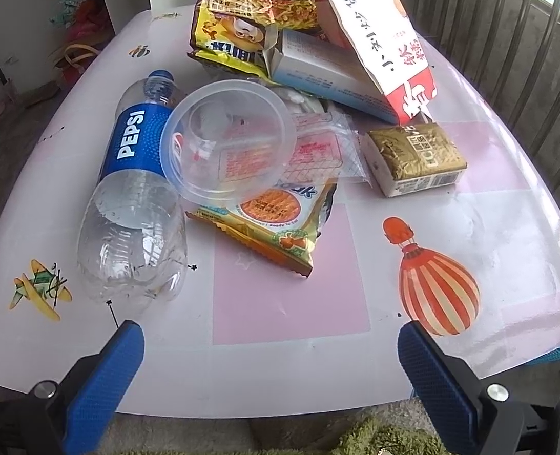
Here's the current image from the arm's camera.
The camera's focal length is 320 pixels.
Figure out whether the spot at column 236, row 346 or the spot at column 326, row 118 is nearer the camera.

the spot at column 236, row 346

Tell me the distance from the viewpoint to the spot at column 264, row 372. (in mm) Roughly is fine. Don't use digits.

one hundred sixty-one millimetres

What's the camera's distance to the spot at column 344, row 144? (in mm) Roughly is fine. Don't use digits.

two hundred twenty-three millimetres

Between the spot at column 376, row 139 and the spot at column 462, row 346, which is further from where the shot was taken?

the spot at column 376, row 139

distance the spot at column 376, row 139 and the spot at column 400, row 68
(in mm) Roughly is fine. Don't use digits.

eighty-two millimetres

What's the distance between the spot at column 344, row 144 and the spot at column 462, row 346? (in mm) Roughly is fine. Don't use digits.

one hundred sixty-one millimetres

